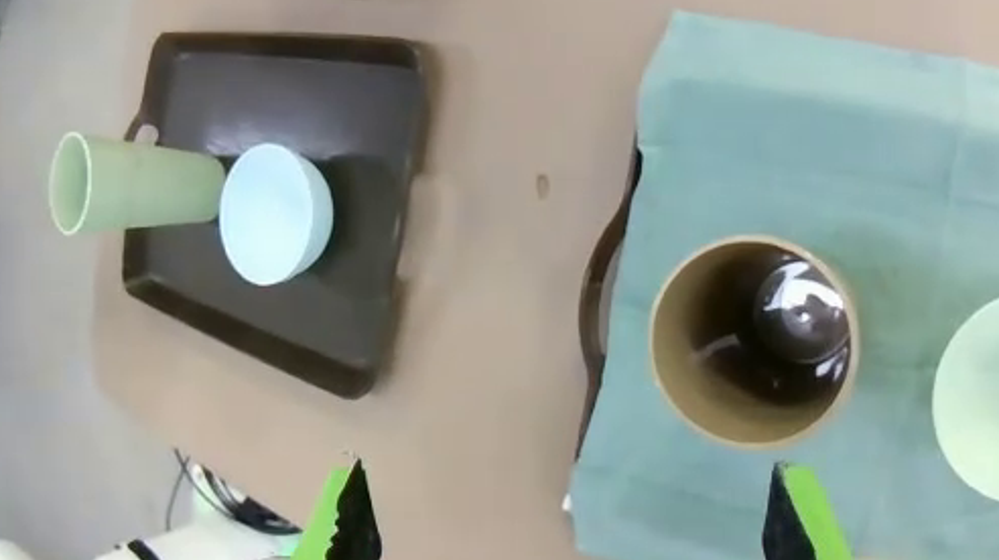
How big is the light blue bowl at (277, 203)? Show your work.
Physical size ≈ 11.0 cm
Edges: (276, 145), (276, 283)
Size in the image = 283 − 145 = 138 px
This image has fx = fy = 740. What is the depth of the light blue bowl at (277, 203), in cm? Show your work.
Depth = focal length × physical size / size in the image = 740 × 11.0 / 138 = 59.0 cm
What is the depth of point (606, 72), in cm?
48.6
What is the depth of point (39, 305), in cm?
266.4
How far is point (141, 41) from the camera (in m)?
0.738
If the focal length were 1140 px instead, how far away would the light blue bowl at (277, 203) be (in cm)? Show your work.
Depth = focal length × physical size / size in the image = 1140 × 11.0 / 138 = 90.9 cm
